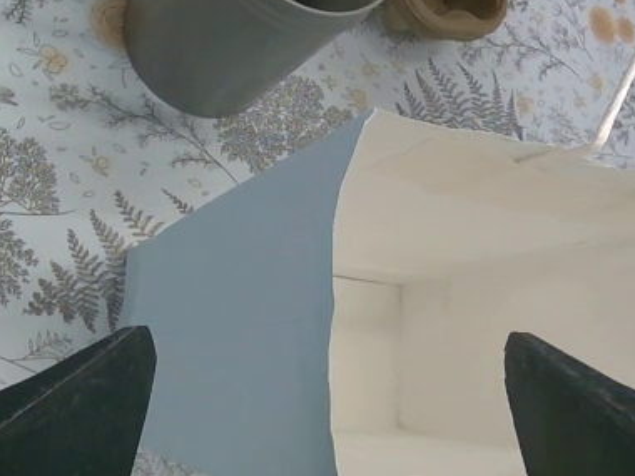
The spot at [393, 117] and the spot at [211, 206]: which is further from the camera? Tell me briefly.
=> The spot at [211, 206], I'd say.
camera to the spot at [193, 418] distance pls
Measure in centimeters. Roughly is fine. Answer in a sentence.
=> It's 25 centimetres away.
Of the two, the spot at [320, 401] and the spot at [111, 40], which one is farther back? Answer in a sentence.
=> The spot at [111, 40] is deeper.
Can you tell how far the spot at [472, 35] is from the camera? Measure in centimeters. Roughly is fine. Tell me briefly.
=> Depth: 50 centimetres.
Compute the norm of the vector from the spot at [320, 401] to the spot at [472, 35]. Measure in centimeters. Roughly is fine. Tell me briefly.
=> About 41 centimetres.
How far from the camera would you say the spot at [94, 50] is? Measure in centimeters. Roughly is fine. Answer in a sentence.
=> The spot at [94, 50] sits about 41 centimetres away.
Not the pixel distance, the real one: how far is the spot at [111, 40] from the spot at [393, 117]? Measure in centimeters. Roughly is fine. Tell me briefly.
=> Around 30 centimetres, point to point.
